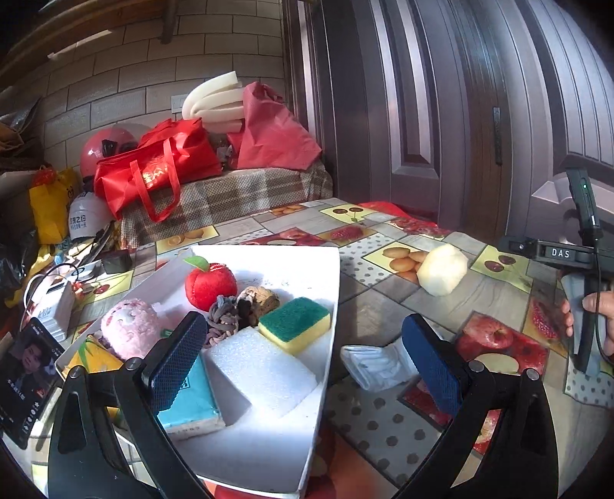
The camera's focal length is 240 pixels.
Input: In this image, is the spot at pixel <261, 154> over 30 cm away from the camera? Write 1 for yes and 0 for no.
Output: 1
